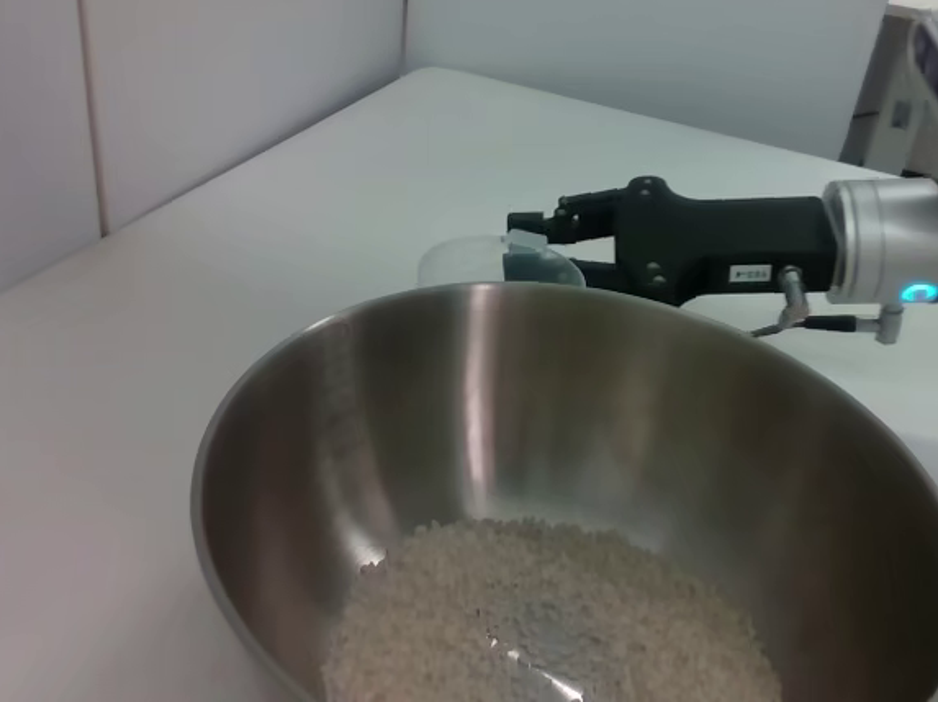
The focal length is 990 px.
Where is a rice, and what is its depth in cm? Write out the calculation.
Pixel: (545, 611)
Edges: (344, 612), (737, 612)
Size in the image = 737 - 344 = 393 px
Real size ≈ 13.8 cm
Distance = focal length * real size / size in the image = 990 * 13.8 / 393 = 34.8 cm
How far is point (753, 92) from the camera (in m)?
0.817
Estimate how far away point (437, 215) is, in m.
0.622
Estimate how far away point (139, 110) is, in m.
0.552
